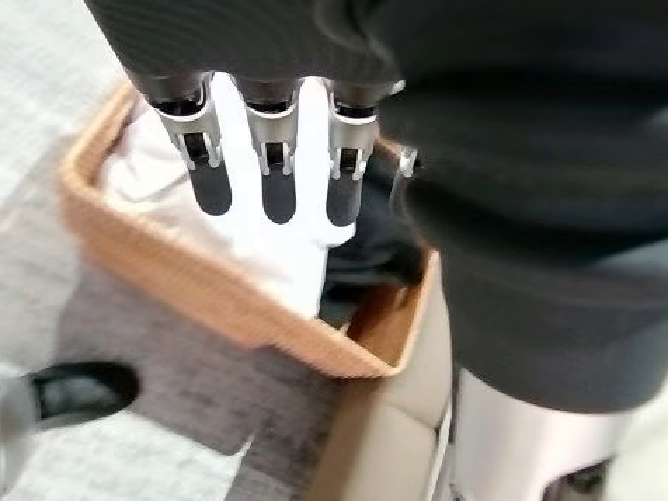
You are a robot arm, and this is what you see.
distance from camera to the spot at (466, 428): 7.3 cm
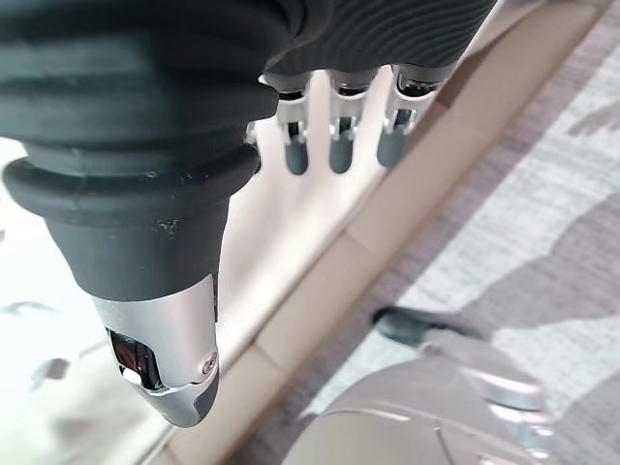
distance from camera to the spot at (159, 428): 40.4 cm
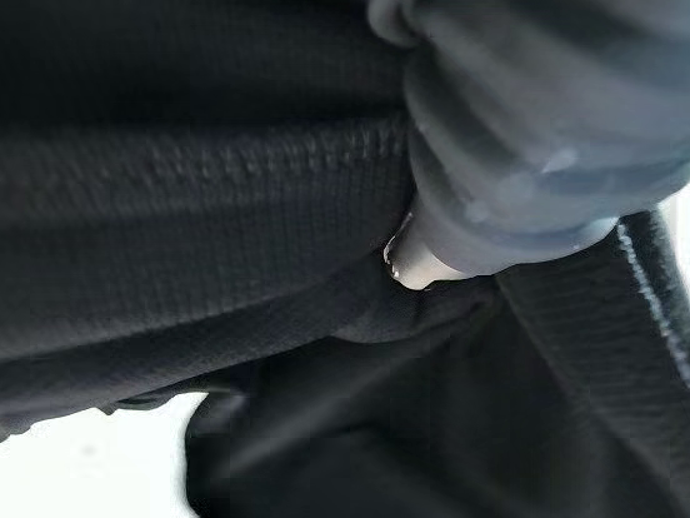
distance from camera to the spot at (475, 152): 6.8 cm
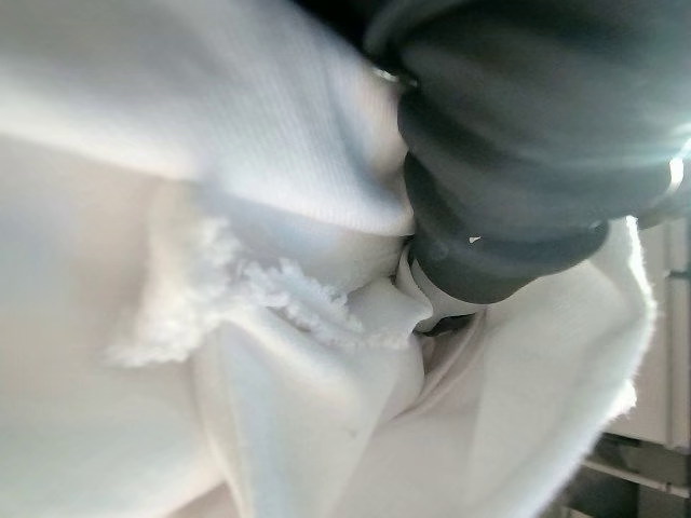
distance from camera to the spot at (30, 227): 6.3 cm
